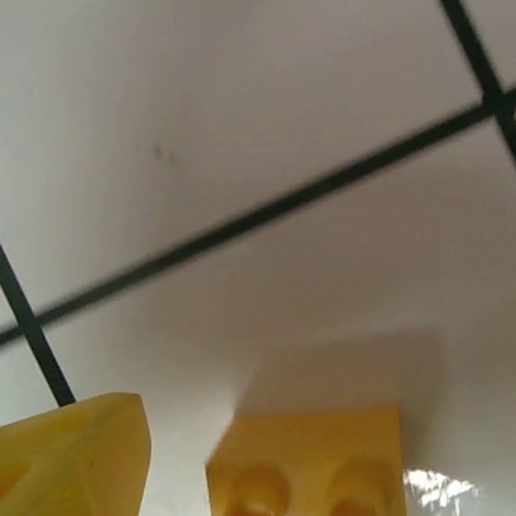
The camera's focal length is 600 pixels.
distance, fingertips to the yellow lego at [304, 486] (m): 0.013
